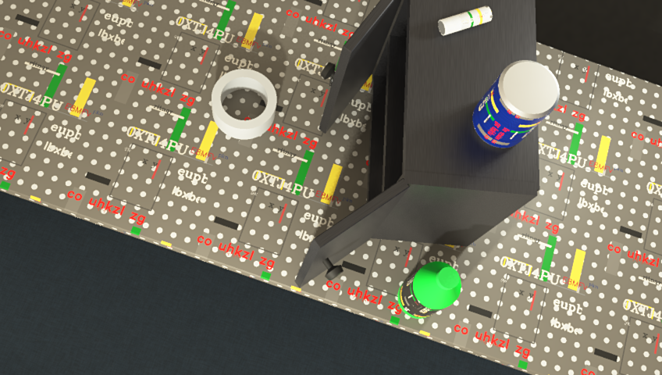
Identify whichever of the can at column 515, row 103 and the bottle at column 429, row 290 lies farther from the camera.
the bottle
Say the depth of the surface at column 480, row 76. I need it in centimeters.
100.8 centimeters
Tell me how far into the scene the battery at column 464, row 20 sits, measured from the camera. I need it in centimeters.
100.6 centimeters
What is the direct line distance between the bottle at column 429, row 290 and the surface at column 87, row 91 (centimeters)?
64.5 centimeters
